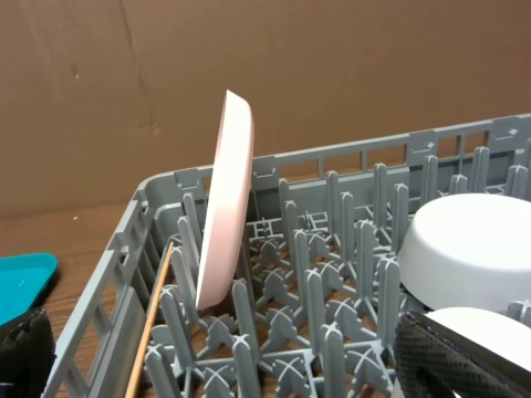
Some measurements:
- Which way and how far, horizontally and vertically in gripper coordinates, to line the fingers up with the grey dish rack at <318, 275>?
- Shift 63 millimeters to the right and 76 millimeters down.
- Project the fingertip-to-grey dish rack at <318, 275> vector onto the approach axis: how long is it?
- 125 millimeters more.
